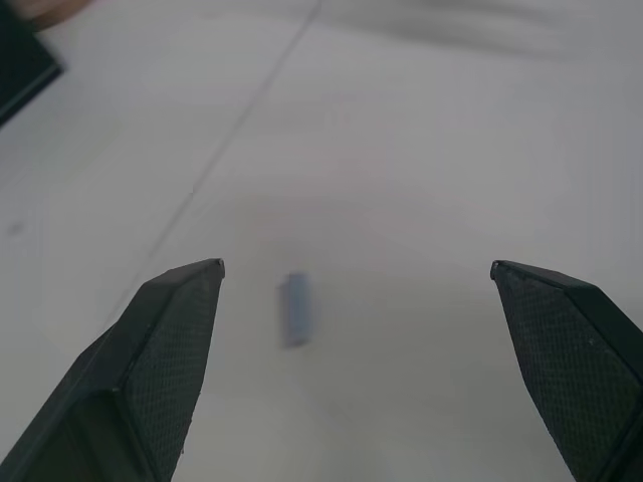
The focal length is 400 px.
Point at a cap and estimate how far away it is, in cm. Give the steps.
Position in the image: (295, 309)
Opposite edges: (279, 311), (310, 308)
Span in the image = √((310 - 279)² + (311 - 308)²) = 31 px
Real span ≈ 1.4 cm
Distance from the camera = focal length · real span / span in the image = 400 · 1.4 / 31 = 18.1 cm
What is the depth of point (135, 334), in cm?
6.2
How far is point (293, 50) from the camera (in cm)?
27.2
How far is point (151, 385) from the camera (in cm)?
6.2
